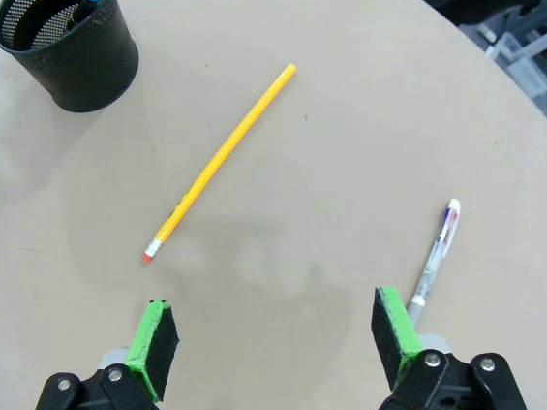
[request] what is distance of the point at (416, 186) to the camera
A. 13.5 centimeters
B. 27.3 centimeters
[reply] B
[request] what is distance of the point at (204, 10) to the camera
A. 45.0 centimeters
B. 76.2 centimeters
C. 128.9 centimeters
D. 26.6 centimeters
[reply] D
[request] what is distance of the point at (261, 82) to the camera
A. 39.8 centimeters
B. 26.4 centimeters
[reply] B
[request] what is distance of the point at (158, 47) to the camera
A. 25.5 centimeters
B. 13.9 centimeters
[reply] A
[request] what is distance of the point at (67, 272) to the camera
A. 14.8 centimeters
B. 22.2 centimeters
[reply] B
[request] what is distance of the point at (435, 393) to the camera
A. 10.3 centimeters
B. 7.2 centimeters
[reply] B
